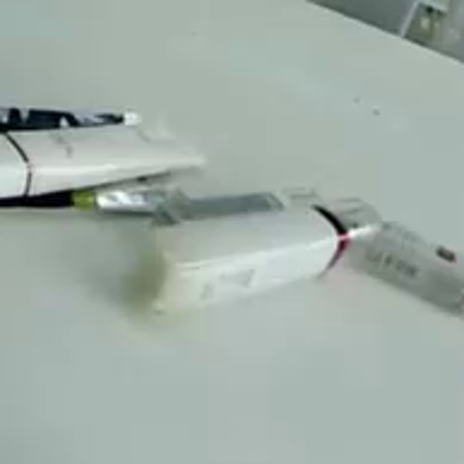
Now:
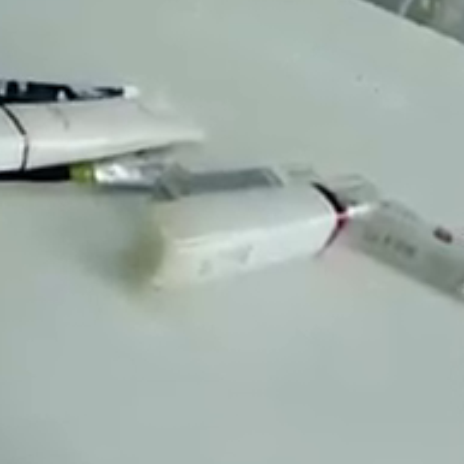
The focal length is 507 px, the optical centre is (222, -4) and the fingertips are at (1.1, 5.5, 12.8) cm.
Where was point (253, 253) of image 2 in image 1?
[255, 276]
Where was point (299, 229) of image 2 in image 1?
[301, 251]
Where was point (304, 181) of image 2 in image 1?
[305, 204]
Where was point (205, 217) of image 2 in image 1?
[207, 241]
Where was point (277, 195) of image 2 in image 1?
[279, 219]
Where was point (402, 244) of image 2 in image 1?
[403, 264]
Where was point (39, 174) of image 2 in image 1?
[42, 200]
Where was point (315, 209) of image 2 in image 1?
[317, 232]
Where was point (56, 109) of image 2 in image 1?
[58, 136]
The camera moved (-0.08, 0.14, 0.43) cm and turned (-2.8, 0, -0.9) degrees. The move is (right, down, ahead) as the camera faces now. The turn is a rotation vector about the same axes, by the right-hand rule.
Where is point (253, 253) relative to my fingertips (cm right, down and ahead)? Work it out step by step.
Match in image 1: (255, 276)
Lens distortion: too large to triangulate
Depth by eye ≈ 24.9 cm
Right of the camera ≈ 1.7 cm
Down from the camera ≈ 13.9 cm
Offset = (right, down, depth) - fingertips = (1.7, 13.9, 24.9) - (1.1, 5.5, 12.8) = (0.6, 8.4, 12.1) cm
If I closed now, would that point be between the fingertips? no
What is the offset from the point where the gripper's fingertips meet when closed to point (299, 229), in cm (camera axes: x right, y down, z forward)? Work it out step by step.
Match in image 1: (301, 251)
Lens distortion: too large to triangulate
Depth by eye ≈ 26.4 cm
Right of the camera ≈ 4.4 cm
Down from the camera ≈ 13.2 cm
Offset = (right, down, depth) - fingertips = (4.4, 13.2, 26.4) - (1.1, 5.5, 12.8) = (3.3, 7.7, 13.6) cm
If I closed now, would that point be between the fingertips? no
